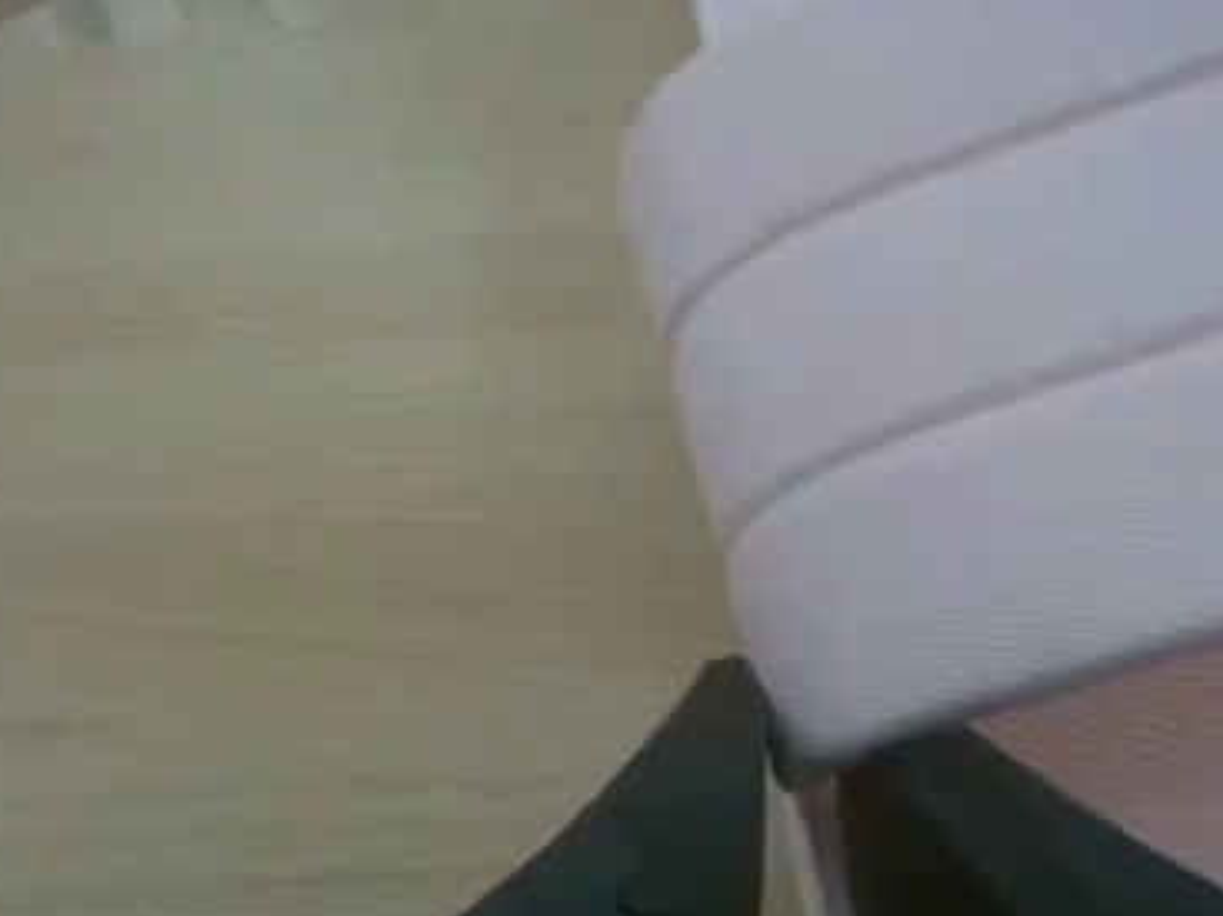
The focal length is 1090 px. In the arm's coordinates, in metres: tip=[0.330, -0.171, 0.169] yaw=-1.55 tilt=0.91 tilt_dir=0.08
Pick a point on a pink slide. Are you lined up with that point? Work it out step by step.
Pink slide: pixel (964, 517)
Where the gripper would land if it went straight down: (799, 755)
Gap right in the image ≈ 0.015 m
Gap up in the image ≈ 0.012 m
Image right, in the arm's axes = (cos(yaw), sin(yaw)) = (cos(-1.55), sin(-1.55)) = (0.021, -1.000)
Image up, in the arm's axes = (-sin(yaw), cos(yaw)) = (1.000, 0.021)
Move = gap right · image right + gap up · image up = 0.015 · (0.021, -1.000) + 0.012 · (1.000, 0.021) = (0.012, -0.015) m
New position = tip + move = (0.330, -0.171) + (0.012, -0.015) = (0.342, -0.186) m
Distance to move = √(0.012² + (-0.015)²) = 0.019 m
Lined up (within 0.02 m)? 0.019 < 0.02, so yes
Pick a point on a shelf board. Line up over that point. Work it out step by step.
Shelf board: pixel (131, 467)
Where the gripper would land if it went straight down: (799, 755)
Gap right in the image ≈ -0.105 m
Gap up in the image ≈ 0.065 m
Image right, in the arm's axes = (cos(yaw), sin(yaw)) = (cos(-1.55), sin(-1.55)) = (0.021, -1.000)
Image up, in the arm's axes = (-sin(yaw), cos(yaw)) = (1.000, 0.021)
Move = gap right · image right + gap up · image up = -0.105 · (0.021, -1.000) + 0.065 · (1.000, 0.021) = (0.063, 0.106) m
New position = tip + move = (0.330, -0.171) + (0.063, 0.106) = (0.393, -0.065) m
Distance to move = √(0.063² + 0.106²) = 0.123 m
Lined up before moving (within 0.02 m)? 0.123 ≥ 0.02, so no
